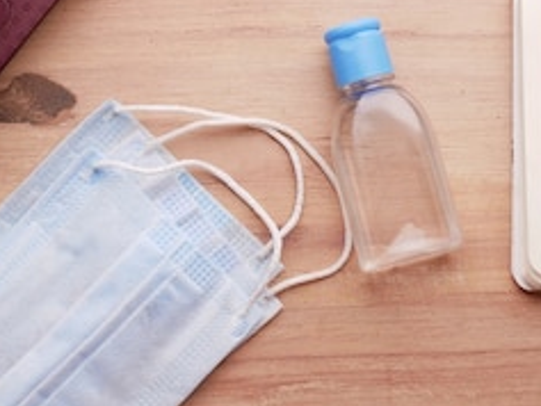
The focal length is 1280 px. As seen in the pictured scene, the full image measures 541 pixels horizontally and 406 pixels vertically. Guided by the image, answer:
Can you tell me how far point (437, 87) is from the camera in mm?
771

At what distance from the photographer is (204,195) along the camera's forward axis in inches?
30.4

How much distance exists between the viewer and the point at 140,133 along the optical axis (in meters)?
0.77

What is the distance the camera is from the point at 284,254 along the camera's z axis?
30.2 inches

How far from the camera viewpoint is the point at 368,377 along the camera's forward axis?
76 centimetres

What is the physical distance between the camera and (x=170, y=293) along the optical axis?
76 centimetres

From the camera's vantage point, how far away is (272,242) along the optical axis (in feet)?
2.51

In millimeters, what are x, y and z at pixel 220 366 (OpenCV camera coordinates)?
(-30, 97, 763)

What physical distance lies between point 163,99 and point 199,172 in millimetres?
49

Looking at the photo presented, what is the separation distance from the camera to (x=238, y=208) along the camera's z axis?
78 centimetres

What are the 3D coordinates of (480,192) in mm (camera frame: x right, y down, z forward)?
(126, -6, 769)

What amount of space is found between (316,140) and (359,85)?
43 mm

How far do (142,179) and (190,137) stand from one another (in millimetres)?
38

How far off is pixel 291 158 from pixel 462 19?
0.44 feet

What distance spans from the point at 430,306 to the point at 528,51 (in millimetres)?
163

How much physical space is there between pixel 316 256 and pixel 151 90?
142 mm

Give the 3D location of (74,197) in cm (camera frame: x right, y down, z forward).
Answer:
(-12, 0, 77)

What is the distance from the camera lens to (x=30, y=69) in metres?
0.77
